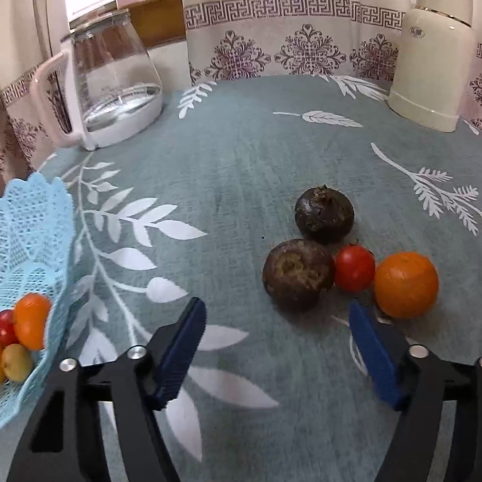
Facing the lens head-on, would the red tomato @ (x=355, y=263) be off to your right or left?
Options: right | left
left
To set a cup down as far from the red tomato @ (x=355, y=263) as possible, which side of the image should it go on, left or right?
Options: right | left
left
